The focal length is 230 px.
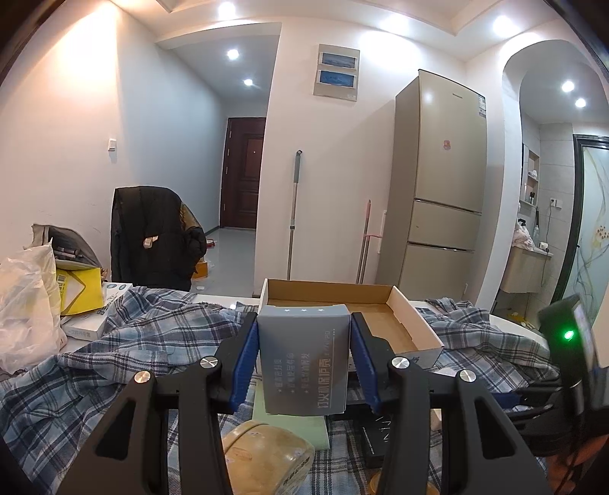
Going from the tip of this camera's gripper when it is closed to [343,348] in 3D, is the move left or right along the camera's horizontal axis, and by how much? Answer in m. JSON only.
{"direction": "right", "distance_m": 0.020}

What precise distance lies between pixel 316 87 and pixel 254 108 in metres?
2.841

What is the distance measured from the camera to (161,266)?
1202 mm

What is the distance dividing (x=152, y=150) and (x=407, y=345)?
2560 mm

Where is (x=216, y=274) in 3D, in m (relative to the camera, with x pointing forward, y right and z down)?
(2.263, -0.897, 0.179)

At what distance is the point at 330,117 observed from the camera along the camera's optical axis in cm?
145.3

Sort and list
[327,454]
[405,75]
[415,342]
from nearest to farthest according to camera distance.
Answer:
[327,454], [415,342], [405,75]

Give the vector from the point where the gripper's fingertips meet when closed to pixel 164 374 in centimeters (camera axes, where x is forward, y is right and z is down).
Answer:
(6.1, -14.7, 8.9)

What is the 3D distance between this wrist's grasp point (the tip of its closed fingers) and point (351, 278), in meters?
1.691

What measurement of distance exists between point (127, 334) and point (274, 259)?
5.001 ft

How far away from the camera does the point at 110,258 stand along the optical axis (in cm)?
145.7

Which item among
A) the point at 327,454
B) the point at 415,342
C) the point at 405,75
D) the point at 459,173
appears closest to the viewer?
the point at 327,454

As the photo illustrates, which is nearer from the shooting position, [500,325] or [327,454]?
[327,454]

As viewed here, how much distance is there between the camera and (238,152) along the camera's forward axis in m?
3.857

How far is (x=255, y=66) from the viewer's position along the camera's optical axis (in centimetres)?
211.0

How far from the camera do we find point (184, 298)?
38.5 cm

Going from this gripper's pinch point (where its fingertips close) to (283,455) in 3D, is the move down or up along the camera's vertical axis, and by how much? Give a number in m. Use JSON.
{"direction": "down", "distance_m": 0.082}

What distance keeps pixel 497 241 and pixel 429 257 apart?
67.3cm

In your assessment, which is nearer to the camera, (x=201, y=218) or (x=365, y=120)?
(x=365, y=120)

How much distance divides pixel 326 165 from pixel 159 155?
5.884 feet

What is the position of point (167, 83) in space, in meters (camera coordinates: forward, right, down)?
(1.655, -1.464, -1.855)

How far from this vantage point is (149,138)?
1.705 m

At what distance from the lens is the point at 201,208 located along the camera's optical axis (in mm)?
3333

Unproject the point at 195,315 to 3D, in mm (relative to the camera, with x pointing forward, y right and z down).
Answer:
(293, -150, 81)

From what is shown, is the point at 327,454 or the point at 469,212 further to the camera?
the point at 469,212

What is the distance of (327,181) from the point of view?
5.209 ft

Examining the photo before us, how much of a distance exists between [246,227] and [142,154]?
264.4 cm
